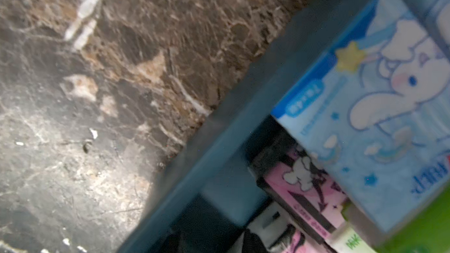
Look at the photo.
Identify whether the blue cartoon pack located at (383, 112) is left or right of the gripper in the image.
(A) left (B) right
B
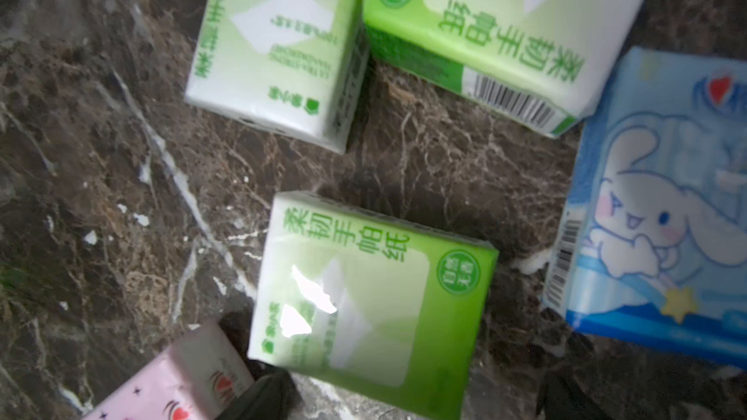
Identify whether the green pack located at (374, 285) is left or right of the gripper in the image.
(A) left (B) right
A
